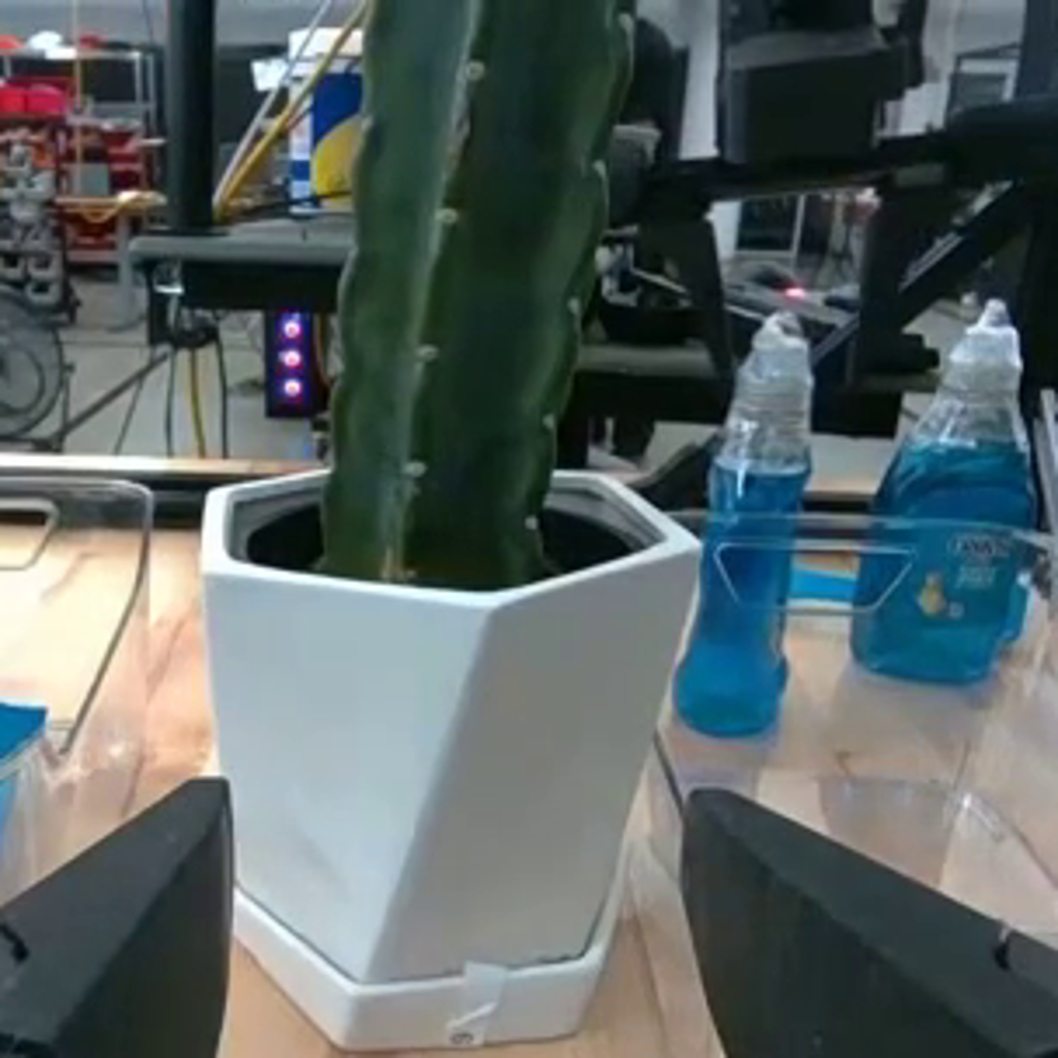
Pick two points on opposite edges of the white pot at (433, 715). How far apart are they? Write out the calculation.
Actual size ≈ 11.8 cm
Edges: (220, 760), (642, 760)
Apparent size = 642 - 220 = 422 px
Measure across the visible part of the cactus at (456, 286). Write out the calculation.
Actual size ≈ 5.9 cm
Edges: (342, 276), (585, 299)
Apparent size = √((585 - 342)² + (299 - 276)²) = 244 px
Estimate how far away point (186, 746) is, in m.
0.46
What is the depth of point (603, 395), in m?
1.07
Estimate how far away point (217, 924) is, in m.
0.10
